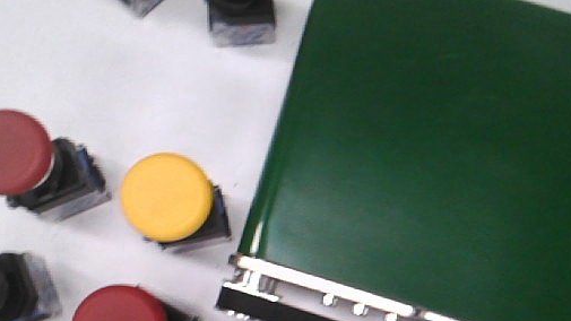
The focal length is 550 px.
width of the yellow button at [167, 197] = 0.04 m
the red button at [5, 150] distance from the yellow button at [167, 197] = 0.07 m
